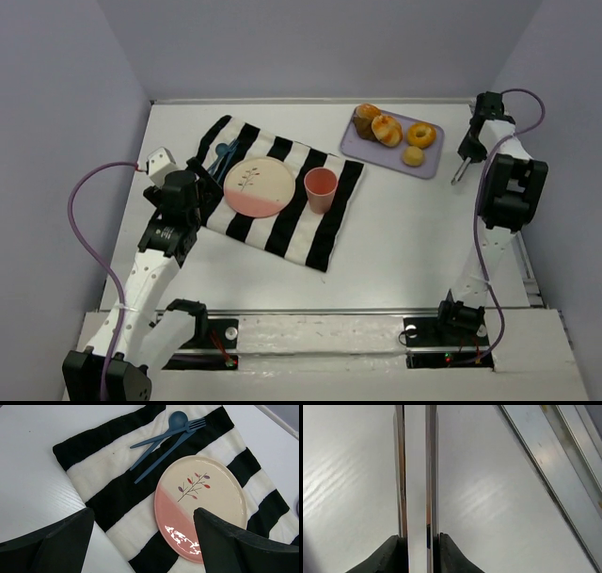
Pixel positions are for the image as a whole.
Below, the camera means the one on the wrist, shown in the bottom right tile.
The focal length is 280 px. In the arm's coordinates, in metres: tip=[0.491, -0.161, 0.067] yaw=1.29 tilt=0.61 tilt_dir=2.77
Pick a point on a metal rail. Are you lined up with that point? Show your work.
Metal rail: at (556, 452)
Where the gripper would land, going straight down: (419, 531)
Offset right in the picture ~ 0.091 m
Offset up in the picture ~ 0.042 m
Picture right, in the arm's axes = (cos(yaw), sin(yaw)) = (cos(1.29), sin(1.29)) = (0.277, 0.961)
Picture up, in the arm's axes = (-sin(yaw), cos(yaw)) = (-0.961, 0.277)
Move = offset right * picture right + offset up * picture up = 0.091 * (0.277, 0.961) + 0.042 * (-0.961, 0.277) = (-0.015, 0.099) m
Goal = tip + move = (0.491, -0.161) + (-0.015, 0.099) = (0.476, -0.062) m
Distance to move = sqrt((-0.015)**2 + 0.099**2) = 0.100 m
Lined up (within 0.02 m)? 0.100 >= 0.02, so no
